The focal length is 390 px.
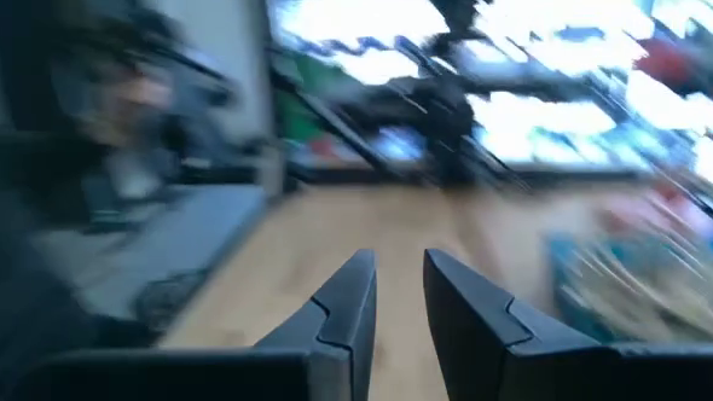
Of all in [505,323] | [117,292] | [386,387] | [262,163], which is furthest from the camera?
[262,163]

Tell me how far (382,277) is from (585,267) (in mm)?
248

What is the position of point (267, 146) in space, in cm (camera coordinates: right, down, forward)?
(-18.0, -11.0, 80.2)

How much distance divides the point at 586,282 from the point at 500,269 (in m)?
0.143

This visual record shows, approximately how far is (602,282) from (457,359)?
37.8cm

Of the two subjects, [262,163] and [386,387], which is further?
[262,163]

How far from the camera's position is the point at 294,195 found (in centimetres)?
80.7

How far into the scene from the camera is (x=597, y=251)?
1.346 feet

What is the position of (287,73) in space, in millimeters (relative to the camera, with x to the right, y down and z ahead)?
(-136, -250, 768)

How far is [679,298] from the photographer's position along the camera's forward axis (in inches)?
14.69

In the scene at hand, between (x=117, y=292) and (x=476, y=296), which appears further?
(x=117, y=292)

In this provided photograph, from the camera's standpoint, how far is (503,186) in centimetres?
76.3

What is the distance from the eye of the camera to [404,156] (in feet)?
2.745

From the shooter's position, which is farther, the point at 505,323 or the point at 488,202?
the point at 488,202

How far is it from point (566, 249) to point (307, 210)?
0.447 m

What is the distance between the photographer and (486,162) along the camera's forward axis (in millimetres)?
809

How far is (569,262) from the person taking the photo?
1.382 ft

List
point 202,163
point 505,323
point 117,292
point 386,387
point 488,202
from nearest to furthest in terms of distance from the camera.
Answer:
point 505,323 → point 386,387 → point 117,292 → point 488,202 → point 202,163

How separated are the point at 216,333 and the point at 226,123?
61.7 centimetres

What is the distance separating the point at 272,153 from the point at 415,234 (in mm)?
351

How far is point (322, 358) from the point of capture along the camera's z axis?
0.124 feet

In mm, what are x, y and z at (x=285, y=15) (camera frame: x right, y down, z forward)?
(-144, -380, 798)

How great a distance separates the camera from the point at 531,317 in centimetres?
6.6
